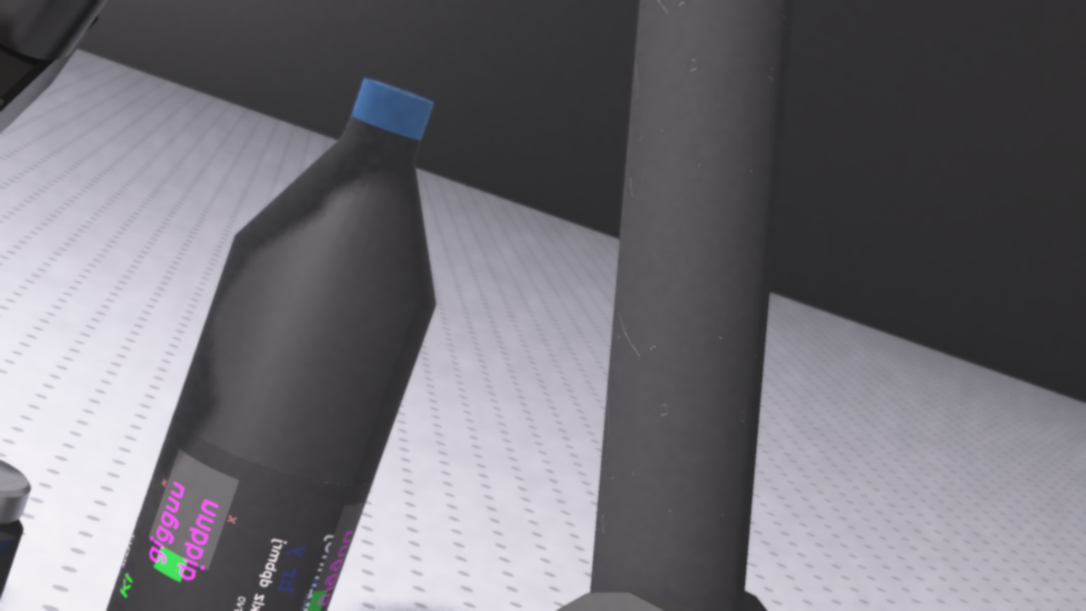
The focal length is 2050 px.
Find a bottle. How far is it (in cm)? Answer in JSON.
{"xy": [293, 383], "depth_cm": 80.8}
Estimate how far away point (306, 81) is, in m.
4.158
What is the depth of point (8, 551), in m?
0.833
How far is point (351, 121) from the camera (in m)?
0.832
